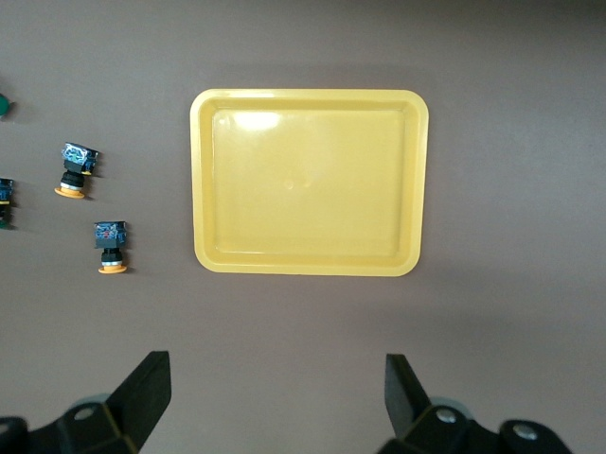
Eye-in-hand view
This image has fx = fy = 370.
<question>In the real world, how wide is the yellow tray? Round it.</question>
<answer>33 cm</answer>
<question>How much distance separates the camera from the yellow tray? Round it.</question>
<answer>55 cm</answer>
